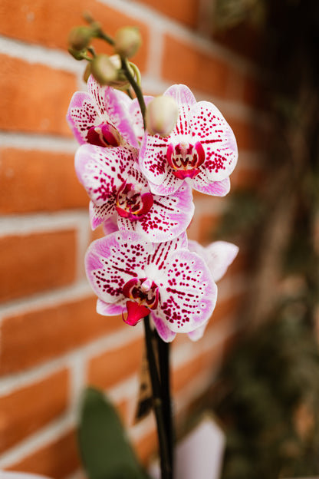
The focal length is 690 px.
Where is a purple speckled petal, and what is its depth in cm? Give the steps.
Pixel: (186, 292)
Edges: (185, 331), (187, 250)
Span in the image = sqrt((187 - 185)**2 + (331 - 250)**2) = 81 px
True span ~ 5.5 cm
Distance = focal length * true span / span in the image = 690 * 5.5 / 81 = 46.9 cm
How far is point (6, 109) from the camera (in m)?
0.574
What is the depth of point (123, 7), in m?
0.682
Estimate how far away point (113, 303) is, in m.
0.481
